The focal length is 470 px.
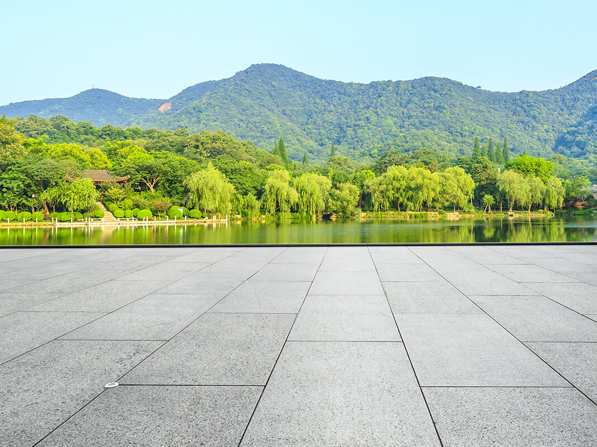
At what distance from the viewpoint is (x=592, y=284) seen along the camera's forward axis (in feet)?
18.4

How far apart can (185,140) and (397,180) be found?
3849 cm

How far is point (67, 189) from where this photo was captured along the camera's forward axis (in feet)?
152

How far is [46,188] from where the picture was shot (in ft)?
156

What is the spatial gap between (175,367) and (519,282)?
4662 millimetres

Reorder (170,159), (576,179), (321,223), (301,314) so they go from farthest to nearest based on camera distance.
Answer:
(576,179), (170,159), (321,223), (301,314)

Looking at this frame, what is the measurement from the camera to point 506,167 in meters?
68.4

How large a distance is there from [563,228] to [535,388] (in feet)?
112

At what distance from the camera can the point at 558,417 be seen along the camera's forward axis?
6.87 feet

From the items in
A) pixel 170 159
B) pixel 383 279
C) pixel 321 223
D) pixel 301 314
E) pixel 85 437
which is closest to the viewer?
pixel 85 437

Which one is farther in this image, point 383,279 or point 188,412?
point 383,279

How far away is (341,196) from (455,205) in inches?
629

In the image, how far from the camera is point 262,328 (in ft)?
12.8

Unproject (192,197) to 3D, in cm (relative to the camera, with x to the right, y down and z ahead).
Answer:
(-1008, -253, 4663)

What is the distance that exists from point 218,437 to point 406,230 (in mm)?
28996

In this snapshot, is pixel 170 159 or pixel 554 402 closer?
pixel 554 402

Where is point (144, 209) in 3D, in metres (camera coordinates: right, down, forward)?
(-14.67, -1.34, 47.09)

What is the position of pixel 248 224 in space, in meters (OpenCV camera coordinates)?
(-4.26, 0.12, 41.89)

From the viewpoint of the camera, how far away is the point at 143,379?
281cm

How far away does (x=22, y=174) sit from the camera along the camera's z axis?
149ft

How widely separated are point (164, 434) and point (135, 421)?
8.9 inches

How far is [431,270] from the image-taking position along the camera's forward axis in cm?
725

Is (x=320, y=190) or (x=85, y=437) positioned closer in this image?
(x=85, y=437)
